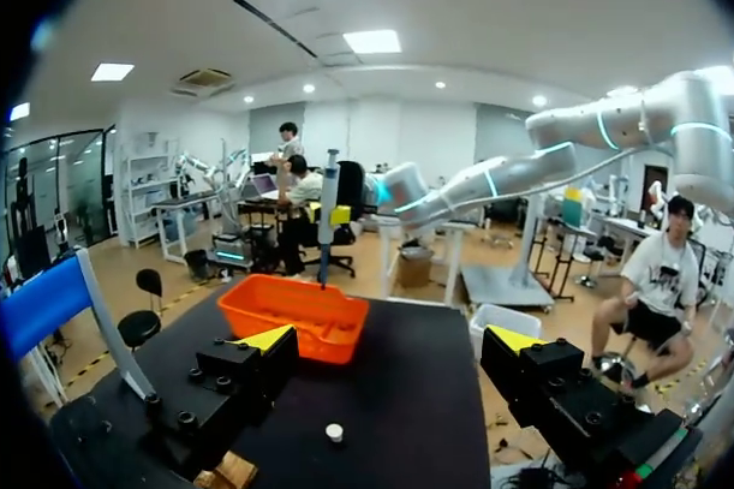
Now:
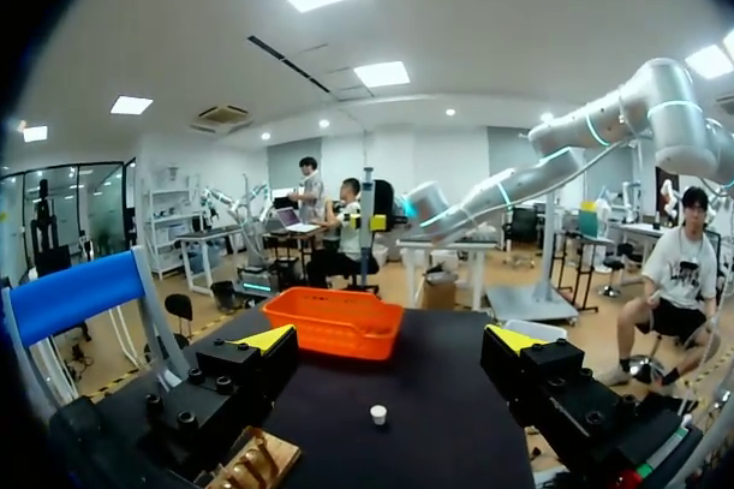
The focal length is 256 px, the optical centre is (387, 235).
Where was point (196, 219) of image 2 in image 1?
[174, 184]
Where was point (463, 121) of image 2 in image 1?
[452, 96]
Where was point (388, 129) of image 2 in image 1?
[374, 97]
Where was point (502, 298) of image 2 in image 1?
[478, 278]
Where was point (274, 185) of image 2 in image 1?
[254, 149]
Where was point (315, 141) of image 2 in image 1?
[298, 105]
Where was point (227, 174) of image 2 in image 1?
[207, 138]
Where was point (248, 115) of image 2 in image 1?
[230, 79]
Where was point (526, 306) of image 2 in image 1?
[502, 290]
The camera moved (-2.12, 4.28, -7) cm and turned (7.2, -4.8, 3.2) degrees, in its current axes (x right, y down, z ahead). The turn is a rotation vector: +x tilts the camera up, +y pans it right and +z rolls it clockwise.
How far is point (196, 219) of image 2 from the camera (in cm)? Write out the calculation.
Match in image 1: (174, 184)
Lens distortion: too large to triangulate
Estimated depth ≈ 394.6 cm
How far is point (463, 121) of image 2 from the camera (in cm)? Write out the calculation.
Match in image 1: (452, 96)
Lens distortion: too large to triangulate
Estimated depth ≈ 460.2 cm
